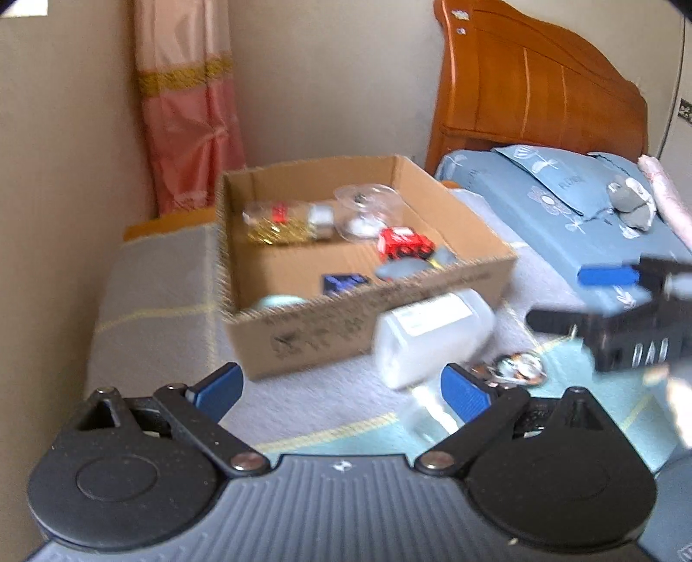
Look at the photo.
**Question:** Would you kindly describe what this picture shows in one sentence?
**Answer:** A black gripper with blue pads is in front of an open cardboard box of small items on a cloth-covered surface, with a bed and a pink curtain in the background.

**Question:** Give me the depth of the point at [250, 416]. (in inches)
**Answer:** 9 in.

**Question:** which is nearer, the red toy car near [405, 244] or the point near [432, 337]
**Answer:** The point near [432, 337].

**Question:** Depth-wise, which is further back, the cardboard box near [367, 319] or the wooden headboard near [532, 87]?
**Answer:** The wooden headboard.

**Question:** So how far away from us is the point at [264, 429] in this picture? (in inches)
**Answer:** 9 in.

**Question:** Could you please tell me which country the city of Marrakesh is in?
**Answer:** Morocco

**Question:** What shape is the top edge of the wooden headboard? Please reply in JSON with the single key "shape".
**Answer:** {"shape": "curved"}

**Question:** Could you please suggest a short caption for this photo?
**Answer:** Gripper near an open box

